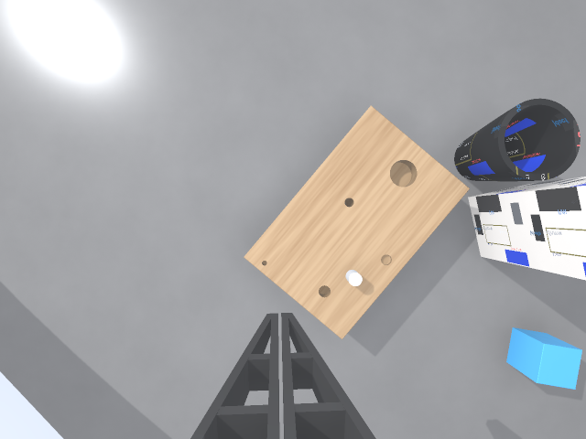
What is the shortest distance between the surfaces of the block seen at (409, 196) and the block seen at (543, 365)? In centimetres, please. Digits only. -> 13.6
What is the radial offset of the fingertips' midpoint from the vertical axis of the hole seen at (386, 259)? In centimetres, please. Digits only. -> 8.3
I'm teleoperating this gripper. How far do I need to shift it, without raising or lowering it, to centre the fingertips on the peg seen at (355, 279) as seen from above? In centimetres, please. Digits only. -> 5.6
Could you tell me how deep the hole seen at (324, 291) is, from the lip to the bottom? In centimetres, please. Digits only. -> 1.2
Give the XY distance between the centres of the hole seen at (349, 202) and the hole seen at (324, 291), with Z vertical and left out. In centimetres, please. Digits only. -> 7.8
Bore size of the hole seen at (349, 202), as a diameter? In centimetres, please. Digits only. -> 0.8
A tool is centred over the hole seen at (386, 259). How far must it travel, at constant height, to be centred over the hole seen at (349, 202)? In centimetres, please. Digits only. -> 5.8
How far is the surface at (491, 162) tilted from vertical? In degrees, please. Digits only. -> 5
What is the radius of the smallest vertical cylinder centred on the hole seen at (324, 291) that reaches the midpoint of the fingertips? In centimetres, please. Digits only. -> 4.2
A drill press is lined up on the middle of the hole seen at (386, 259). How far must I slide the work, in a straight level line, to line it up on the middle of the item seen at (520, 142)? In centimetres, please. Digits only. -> 13.6
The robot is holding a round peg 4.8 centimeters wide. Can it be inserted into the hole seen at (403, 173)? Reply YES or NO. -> NO
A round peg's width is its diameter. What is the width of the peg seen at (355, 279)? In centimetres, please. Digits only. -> 1.1
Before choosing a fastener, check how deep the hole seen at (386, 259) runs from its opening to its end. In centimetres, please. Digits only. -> 0.3
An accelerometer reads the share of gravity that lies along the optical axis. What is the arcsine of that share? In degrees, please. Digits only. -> 89
